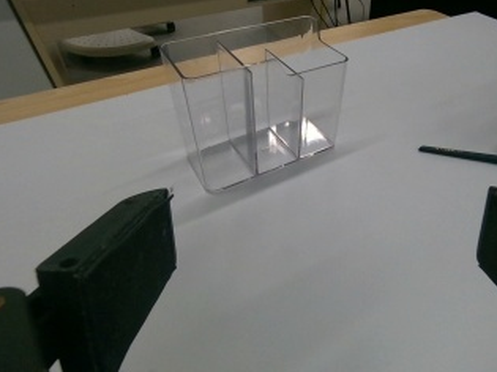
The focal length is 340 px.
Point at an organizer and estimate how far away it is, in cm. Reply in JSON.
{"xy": [259, 73], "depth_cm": 22.7}
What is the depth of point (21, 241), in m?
0.239
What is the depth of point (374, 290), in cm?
21.8
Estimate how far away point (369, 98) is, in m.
0.385
